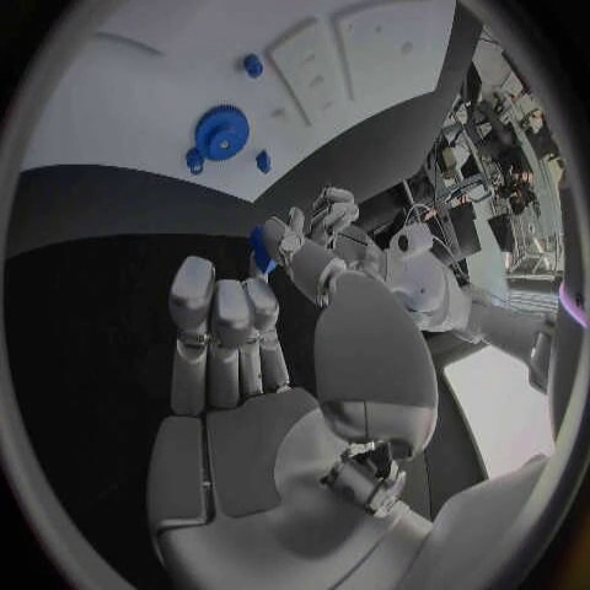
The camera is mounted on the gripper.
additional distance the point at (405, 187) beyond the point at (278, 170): 61 centimeters
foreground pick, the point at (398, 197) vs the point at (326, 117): the point at (326, 117)
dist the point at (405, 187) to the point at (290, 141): 108 centimeters
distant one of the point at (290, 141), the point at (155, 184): the point at (290, 141)
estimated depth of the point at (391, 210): 115 centimeters
